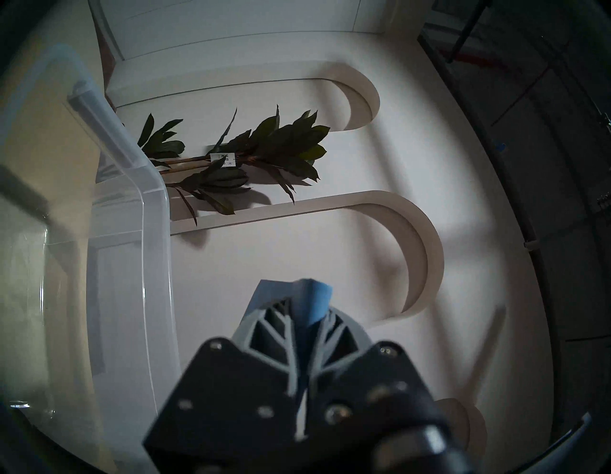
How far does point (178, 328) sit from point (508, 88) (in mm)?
4665

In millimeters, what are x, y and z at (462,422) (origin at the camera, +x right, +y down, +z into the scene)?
(1068, 1238, 1236)

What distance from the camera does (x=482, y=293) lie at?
1330mm

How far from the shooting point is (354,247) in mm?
1530

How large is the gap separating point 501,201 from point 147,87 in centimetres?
295.2

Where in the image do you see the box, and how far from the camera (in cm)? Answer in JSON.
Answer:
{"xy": [132, 212], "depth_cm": 34.4}

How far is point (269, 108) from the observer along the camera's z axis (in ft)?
5.93

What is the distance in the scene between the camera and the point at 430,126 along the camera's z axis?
1.69 meters

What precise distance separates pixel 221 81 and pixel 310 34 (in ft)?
3.09

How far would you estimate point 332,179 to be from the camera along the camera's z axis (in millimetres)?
1449

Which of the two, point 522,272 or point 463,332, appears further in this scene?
point 522,272

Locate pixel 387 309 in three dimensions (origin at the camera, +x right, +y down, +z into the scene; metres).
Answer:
(0.539, 0.456, 1.425)

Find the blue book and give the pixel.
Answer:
[318, 292]

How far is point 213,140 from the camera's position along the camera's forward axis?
5.451 ft

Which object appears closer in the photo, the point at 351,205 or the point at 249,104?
the point at 351,205

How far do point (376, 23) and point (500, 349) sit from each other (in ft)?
9.28

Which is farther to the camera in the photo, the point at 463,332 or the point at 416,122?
the point at 416,122

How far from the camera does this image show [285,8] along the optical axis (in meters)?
1.61

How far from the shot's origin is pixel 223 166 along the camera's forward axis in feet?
3.91
